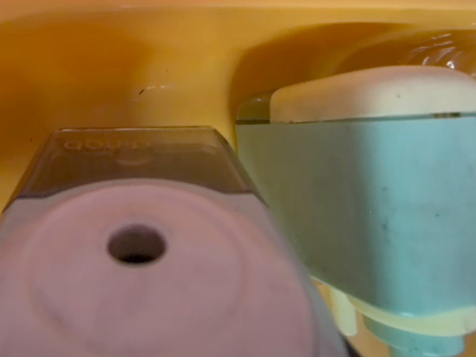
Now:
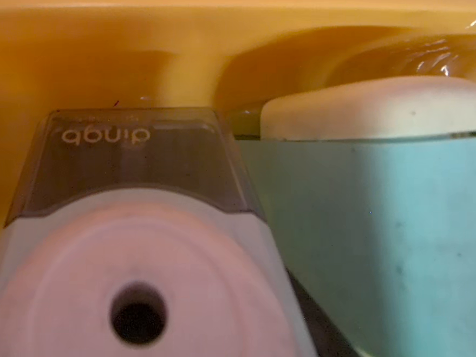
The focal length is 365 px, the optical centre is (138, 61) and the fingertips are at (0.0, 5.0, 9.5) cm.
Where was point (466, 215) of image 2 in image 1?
[445, 183]
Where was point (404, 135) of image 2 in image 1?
[390, 115]
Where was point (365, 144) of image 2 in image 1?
[356, 122]
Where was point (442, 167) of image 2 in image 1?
[423, 142]
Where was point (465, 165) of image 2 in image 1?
[445, 141]
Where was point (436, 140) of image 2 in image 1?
[418, 119]
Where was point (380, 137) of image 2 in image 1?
[370, 116]
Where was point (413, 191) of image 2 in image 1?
[397, 161]
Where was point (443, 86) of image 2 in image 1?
[430, 74]
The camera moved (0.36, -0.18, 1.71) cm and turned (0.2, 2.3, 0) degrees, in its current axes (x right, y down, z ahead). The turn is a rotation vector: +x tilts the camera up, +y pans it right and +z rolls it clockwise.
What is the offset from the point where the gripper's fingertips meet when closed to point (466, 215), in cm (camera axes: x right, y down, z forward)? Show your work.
Match in image 1: (445, 183)
Lens distortion: small
With the camera's turn undone = (445, 183) rotated by (-0.2, -2.3, 0) degrees = (421, 180)
Shift in x = 421 − 466 = -45 px
Pixels from centre = 421 − 138 = 283 px
Depth = (focal length × move right − pixels from centre × move ahead) ÷ shift = (365 × 0.36 − 283 × 1.71) ÷ (-45) = (131.4 − 483.93) ÷ (-45) = -352.53 ÷ (-45) = 7.8 cm
Right of the camera ≈ 7.1 cm
Down from the camera ≈ 3.1 cm
Offset = (right, down, depth) − fingertips = (7.1, 3.1, 7.8) − (0.0, 5.0, 9.5) = (7.1, -1.9, -1.7) cm
Between the fingers? no
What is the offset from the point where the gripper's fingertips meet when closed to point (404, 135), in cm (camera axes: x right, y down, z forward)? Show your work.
Match in image 1: (390, 115)
Lens distortion: small
With the camera's turn undone = (390, 115) rotated by (-0.2, -2.3, 0) degrees = (369, 115)
Shift in x = 369 − 404 = -35 px
Pixels from centre = 369 − 138 = 231 px
Depth = (focal length × move right − pixels from centre × move ahead) ÷ shift = (365 × 0.36 − 231 × 1.71) ÷ (-35) = (131.4 − 395.01) ÷ (-35) = -263.61 ÷ (-35) = 7.5 cm
Right of the camera = (x − centre x) × depth ÷ focal length = (404 − 138) × 7.5 ÷ 365 = 5.5 cm
Down from the camera = (y − centre y) × depth ÷ focal length = (135 − 61) × 7.5 ÷ 365 = 1.5 cm
Offset = (right, down, depth) − fingertips = (5.5, 1.5, 7.5) − (0.0, 5.0, 9.5) = (5.5, -3.5, -2.0) cm
Between the fingers? no
